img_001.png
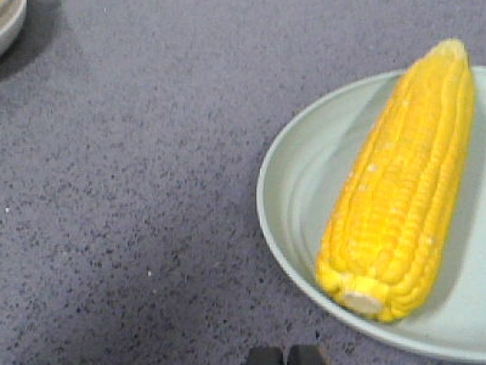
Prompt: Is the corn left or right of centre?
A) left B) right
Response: B

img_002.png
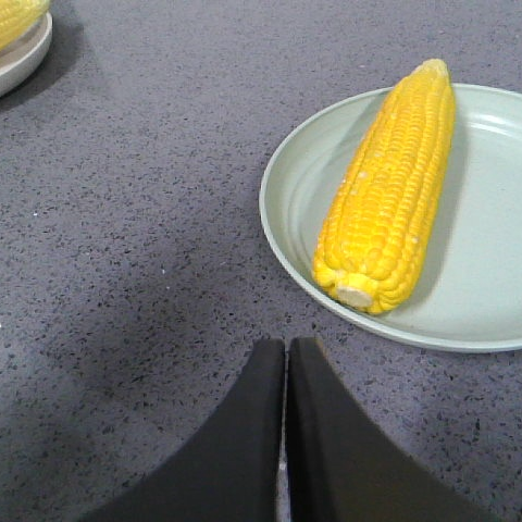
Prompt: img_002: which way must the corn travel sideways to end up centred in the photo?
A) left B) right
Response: A

